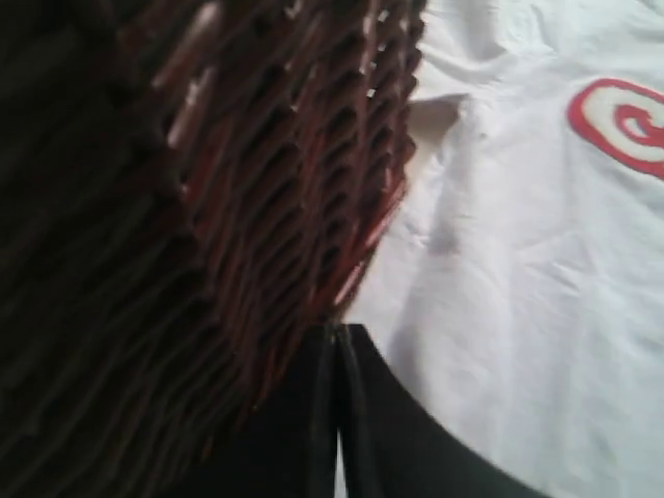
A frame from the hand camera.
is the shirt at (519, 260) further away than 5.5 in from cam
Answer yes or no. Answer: Yes.
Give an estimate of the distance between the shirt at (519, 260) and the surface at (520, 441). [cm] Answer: It comes to 9.1 cm.
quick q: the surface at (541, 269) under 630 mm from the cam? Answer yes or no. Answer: Yes.
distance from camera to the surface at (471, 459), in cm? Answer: 6.6 cm or so.
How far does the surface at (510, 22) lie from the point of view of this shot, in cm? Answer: It's roughly 40.4 cm from the lens.
